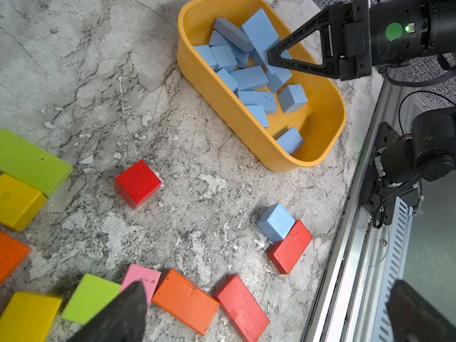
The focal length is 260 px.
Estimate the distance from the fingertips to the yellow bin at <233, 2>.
0.363 m
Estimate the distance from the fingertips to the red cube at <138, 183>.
0.187 m
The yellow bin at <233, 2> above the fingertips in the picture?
yes
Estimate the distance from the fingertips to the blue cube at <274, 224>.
0.206 m
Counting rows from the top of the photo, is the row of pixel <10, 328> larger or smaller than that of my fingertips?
larger
